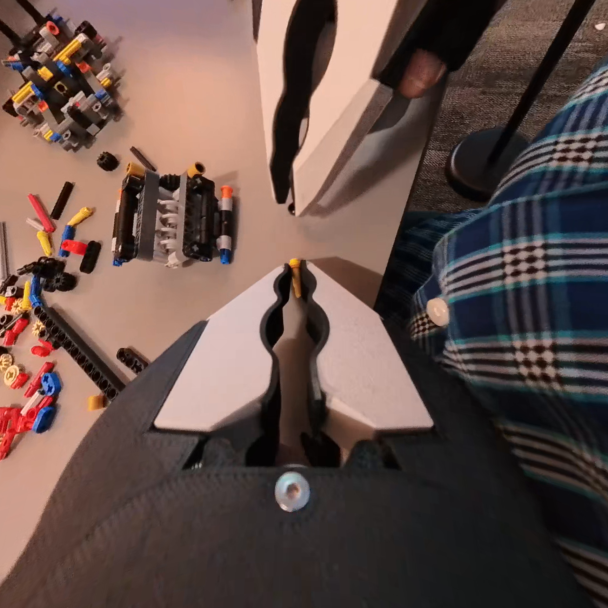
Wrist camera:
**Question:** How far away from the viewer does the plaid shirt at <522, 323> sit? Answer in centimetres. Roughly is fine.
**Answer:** About 6 cm.

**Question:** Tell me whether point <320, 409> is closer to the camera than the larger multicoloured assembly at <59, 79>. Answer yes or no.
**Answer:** yes

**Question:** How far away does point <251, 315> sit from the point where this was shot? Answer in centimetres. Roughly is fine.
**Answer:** 10 cm.

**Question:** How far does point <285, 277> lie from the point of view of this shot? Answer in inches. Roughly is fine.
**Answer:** Somewhere near 5 in.

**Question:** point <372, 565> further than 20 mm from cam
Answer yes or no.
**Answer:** yes

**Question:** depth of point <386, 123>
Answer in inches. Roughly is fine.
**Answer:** Roughly 5 in from the viewpoint.

